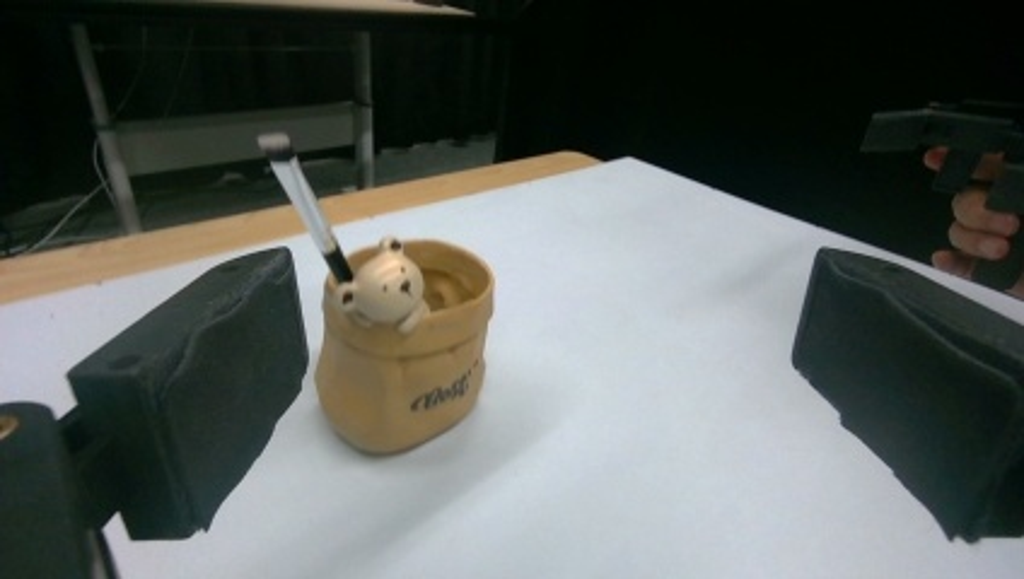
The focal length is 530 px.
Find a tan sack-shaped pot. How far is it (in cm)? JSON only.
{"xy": [399, 379], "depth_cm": 22.7}
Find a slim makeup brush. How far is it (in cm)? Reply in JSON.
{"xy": [293, 179], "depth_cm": 17.3}
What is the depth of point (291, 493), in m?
0.227
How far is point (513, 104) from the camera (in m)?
1.574
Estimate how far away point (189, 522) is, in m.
0.062
